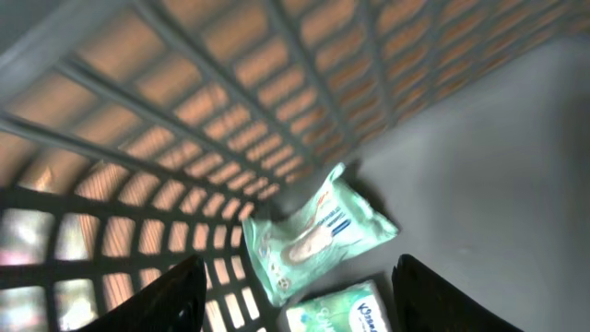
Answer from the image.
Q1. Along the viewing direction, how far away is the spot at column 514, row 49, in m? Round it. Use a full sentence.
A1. Looking through the camera, the spot at column 514, row 49 is about 0.23 m away.

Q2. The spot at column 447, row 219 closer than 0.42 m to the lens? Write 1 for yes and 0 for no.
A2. 1

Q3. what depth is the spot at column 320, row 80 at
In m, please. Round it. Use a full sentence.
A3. Relative to the camera, the spot at column 320, row 80 sits at a depth of 0.17 m.

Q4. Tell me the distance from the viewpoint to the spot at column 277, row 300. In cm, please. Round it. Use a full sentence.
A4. In camera coordinates, the spot at column 277, row 300 has a depth of 26 cm.

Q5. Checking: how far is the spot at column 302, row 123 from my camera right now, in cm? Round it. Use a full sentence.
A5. The camera is separated from the spot at column 302, row 123 by 20 cm.

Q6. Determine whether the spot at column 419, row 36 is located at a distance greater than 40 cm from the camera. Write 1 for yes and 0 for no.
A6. 0

